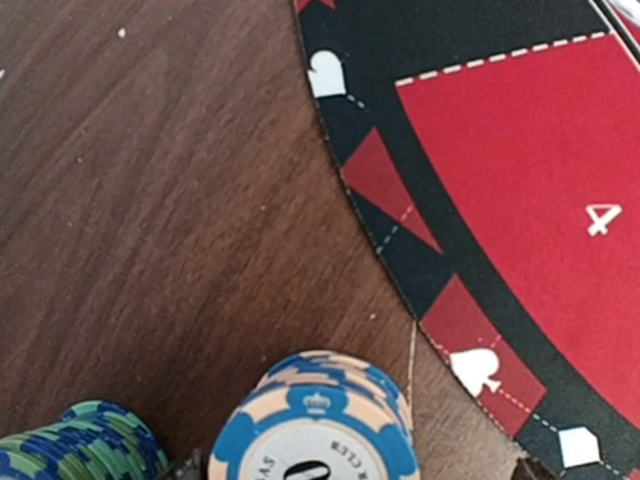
As the crow flies, the table near <78, 148> to the mat near <534, 177> is 14 centimetres.
In this image, the depth of the mat near <534, 177> is roughly 14 centimetres.
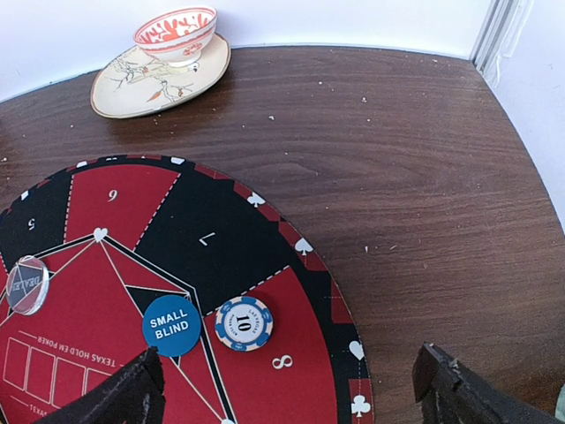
As the crow flies, the spot at pixel <252, 344> to the blue SMALL BLIND disc near <171, 326> is 6 centimetres.
In this image, the depth of the spot at pixel <252, 344> is roughly 19 centimetres.
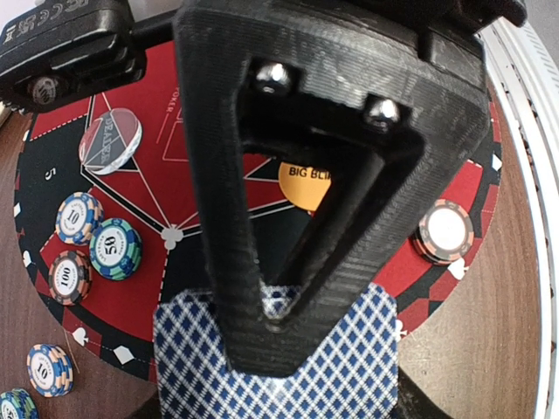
As the crow flies, the blue diamond-backed playing cards near <349, 376> to the wooden table near <524, 305> is 18 centimetres.
In this image, the depth of the round red-and-black mat near <158, 175> is roughly 20 centimetres.
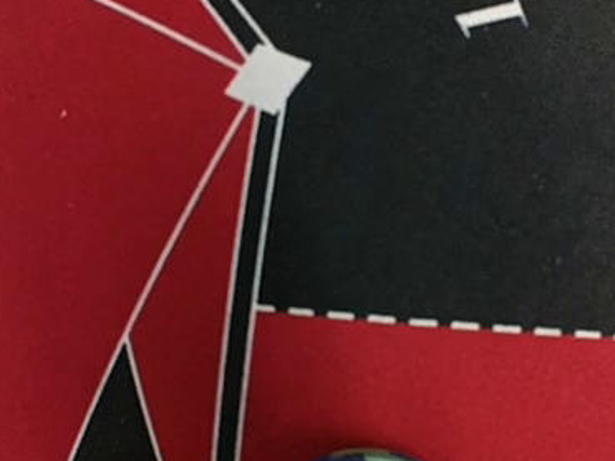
As the crow flies, the mat near <479, 174> to the spot at pixel <345, 17> is 4 centimetres.
In this image, the depth of the mat near <479, 174> is roughly 10 centimetres.
